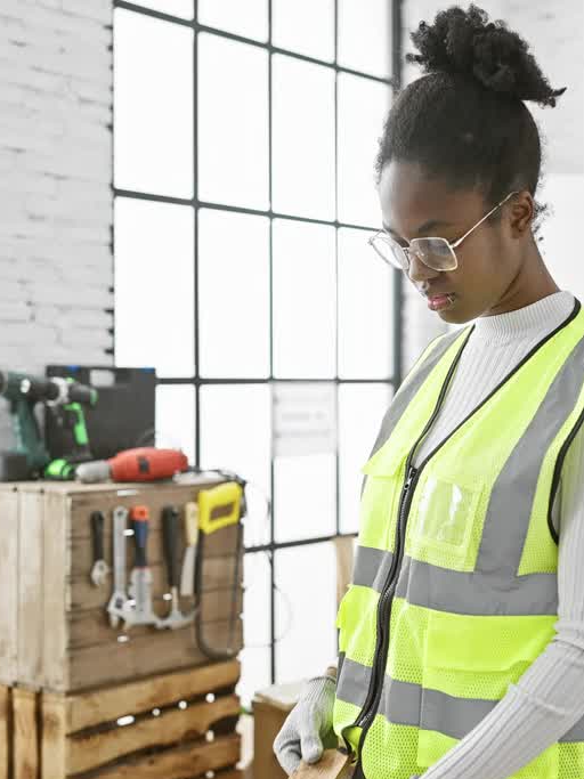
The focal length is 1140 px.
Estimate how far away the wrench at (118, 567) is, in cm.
277.7
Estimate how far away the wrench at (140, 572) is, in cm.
282.2
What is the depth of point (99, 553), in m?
2.736
